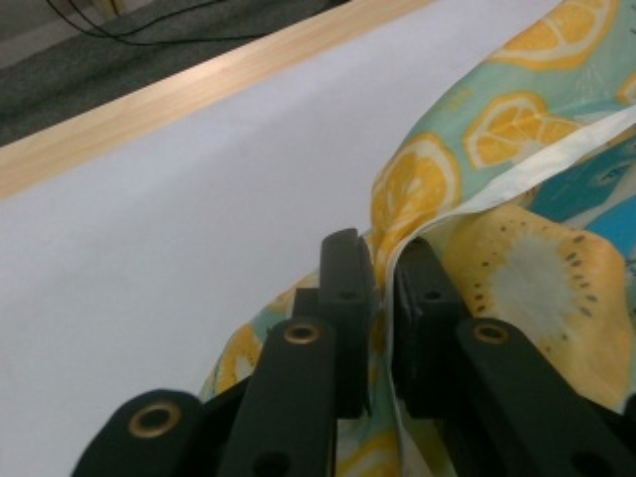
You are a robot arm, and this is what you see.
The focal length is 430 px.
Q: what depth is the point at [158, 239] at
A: 34.8 cm
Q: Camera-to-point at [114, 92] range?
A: 126.1 cm
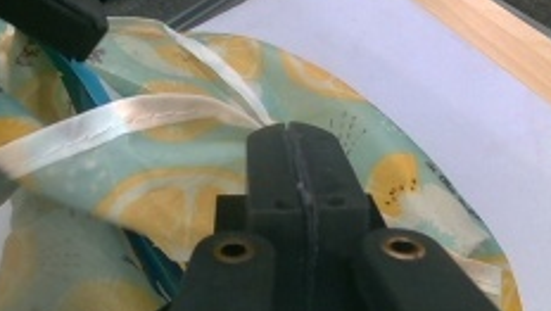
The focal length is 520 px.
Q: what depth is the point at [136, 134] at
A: 15.7 cm
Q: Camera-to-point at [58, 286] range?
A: 18.0 cm
